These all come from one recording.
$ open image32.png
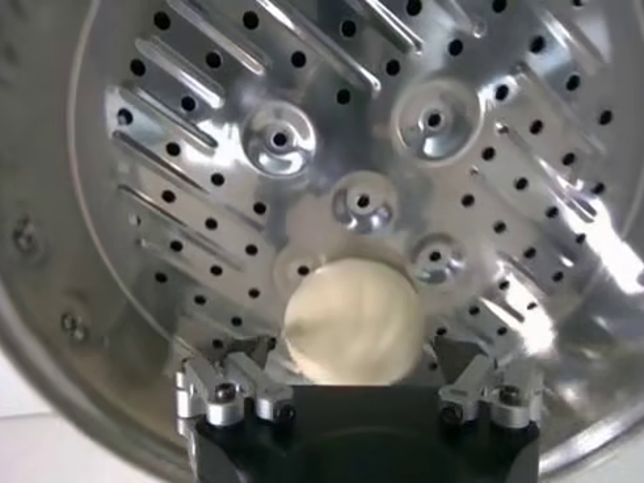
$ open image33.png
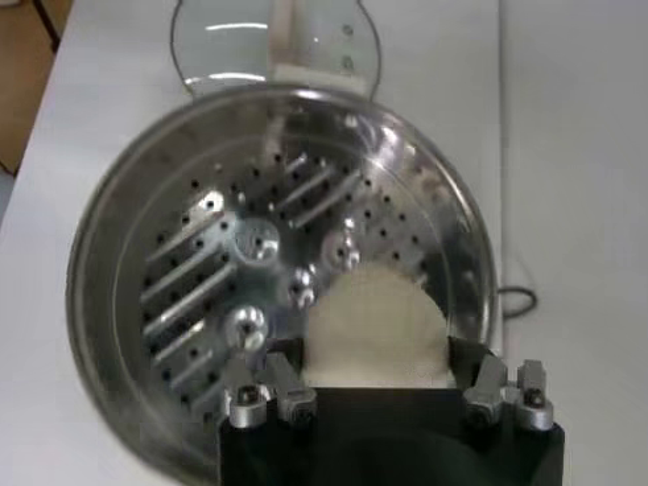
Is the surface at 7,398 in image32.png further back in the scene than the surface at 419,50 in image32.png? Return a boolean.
true
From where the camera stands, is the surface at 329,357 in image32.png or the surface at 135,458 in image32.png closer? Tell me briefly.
the surface at 135,458 in image32.png
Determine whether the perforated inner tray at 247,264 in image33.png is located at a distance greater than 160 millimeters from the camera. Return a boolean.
true
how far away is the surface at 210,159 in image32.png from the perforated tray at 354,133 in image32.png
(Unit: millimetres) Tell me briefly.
Close to 71 millimeters.
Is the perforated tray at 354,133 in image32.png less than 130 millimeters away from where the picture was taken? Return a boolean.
false
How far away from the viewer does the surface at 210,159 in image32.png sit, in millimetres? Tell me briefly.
That's 211 millimeters.
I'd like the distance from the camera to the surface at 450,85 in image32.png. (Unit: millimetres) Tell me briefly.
That's 193 millimeters.
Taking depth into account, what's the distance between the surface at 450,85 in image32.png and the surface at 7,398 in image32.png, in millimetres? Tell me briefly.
Close to 574 millimeters.
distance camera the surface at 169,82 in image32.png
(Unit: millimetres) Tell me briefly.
194 millimeters or so.
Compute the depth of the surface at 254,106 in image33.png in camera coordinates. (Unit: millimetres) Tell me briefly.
349 millimeters or so.
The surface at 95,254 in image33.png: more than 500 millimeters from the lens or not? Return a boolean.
false
